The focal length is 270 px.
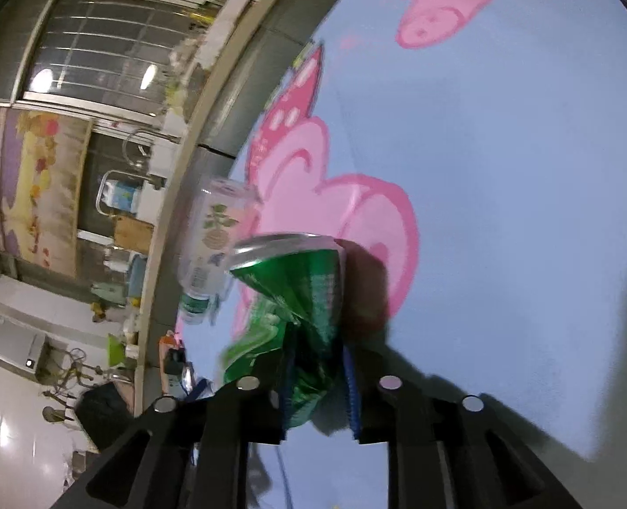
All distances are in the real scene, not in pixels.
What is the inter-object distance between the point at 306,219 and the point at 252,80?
635 mm

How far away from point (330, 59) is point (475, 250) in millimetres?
223

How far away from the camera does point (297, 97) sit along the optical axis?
9.95 inches

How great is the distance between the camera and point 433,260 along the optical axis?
9.2cm

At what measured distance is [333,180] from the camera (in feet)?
0.518

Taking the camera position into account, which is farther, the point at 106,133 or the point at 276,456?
the point at 106,133

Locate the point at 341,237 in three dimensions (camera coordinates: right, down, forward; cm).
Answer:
(1.4, -0.9, 14.1)

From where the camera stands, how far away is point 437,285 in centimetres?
8.8

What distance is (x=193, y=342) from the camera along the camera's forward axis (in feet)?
1.544

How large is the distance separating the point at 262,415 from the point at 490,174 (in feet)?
0.347

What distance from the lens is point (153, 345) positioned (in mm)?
1086

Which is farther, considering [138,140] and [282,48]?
[138,140]

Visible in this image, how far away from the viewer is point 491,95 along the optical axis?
0.248 ft

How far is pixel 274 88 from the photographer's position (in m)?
0.632

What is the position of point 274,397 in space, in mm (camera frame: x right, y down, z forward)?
(-12, 42, 72)

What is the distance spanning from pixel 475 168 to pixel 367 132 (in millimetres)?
73

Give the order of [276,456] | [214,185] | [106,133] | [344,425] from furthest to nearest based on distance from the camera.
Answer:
1. [106,133]
2. [214,185]
3. [276,456]
4. [344,425]

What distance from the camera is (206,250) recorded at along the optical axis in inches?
10.20

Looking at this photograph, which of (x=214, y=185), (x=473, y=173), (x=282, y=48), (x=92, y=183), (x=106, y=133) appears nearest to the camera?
(x=473, y=173)

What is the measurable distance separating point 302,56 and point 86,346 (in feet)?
7.058

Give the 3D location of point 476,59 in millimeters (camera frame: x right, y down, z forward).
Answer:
(71, -87, 80)

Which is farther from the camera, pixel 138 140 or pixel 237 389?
pixel 138 140

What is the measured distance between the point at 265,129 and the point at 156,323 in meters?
1.026
